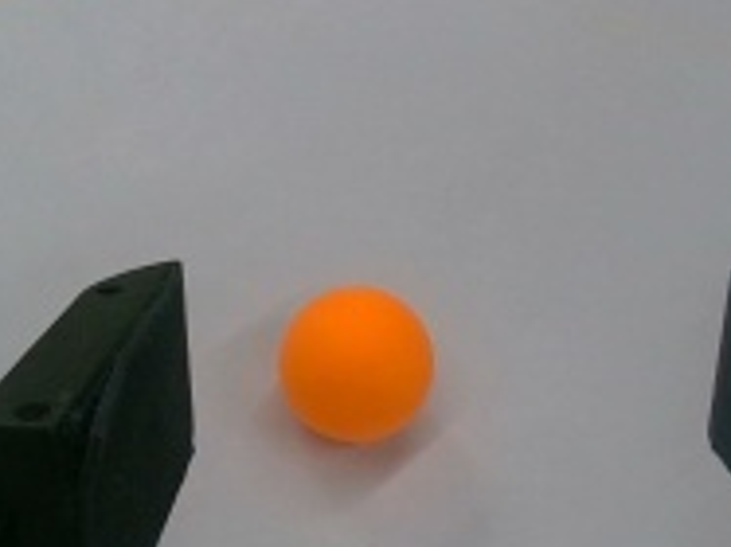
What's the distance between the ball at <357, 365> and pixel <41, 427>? 13.9 centimetres.
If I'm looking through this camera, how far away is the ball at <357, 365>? 20.5 centimetres.
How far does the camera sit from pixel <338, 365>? 20.5 centimetres.
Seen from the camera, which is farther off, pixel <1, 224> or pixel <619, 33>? Pixel <619, 33>.
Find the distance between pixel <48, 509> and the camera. 7.0 centimetres.
